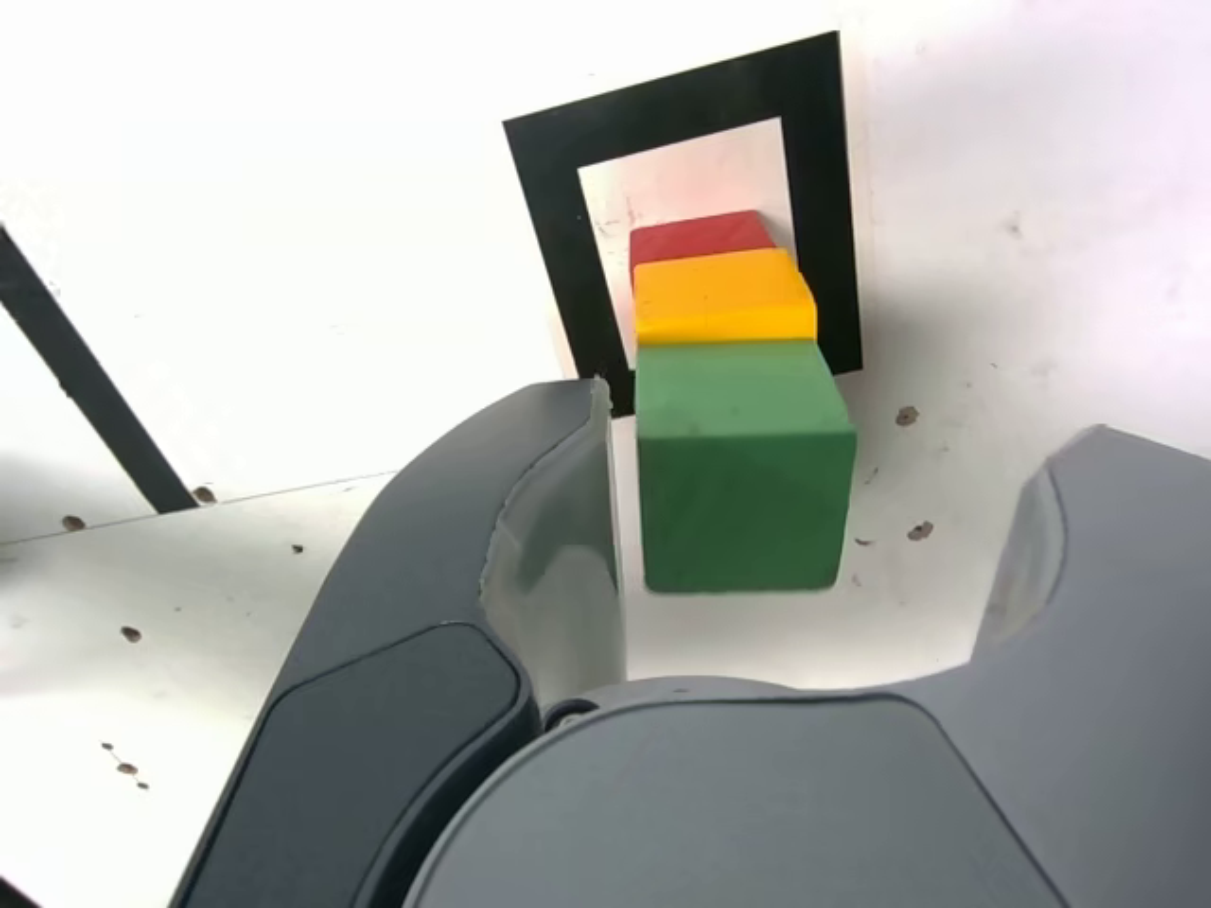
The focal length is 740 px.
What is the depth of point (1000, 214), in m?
0.225
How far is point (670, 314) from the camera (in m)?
0.163
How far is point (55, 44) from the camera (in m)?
0.212
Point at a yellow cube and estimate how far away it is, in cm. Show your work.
Pixel: (729, 297)
Edges: (636, 299), (810, 293)
Size in pixels = √((810 - 636)² + (299 - 293)²) = 174 px
Physical size ≈ 4.0 cm
Distance from the camera = focal length · physical size / size in pixels = 740 · 4.0 / 174 = 17.0 cm
